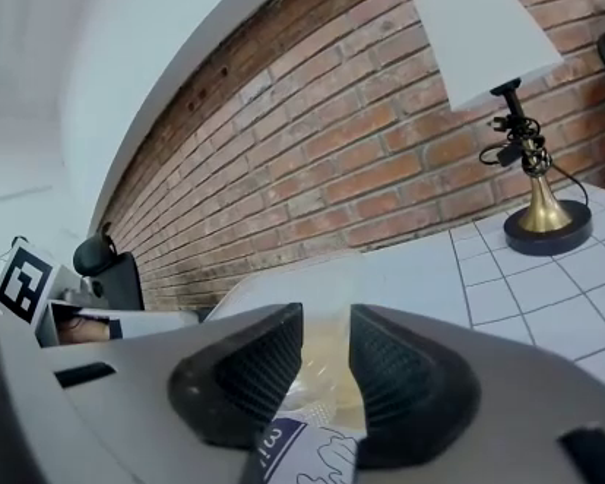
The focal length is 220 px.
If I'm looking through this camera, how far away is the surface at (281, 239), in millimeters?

652 mm

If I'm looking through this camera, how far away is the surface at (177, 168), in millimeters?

795 mm

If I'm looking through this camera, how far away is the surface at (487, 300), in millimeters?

201 mm

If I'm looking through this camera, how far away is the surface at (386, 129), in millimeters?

398 mm

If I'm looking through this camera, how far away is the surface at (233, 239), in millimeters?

762 mm

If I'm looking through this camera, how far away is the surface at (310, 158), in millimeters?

508 mm

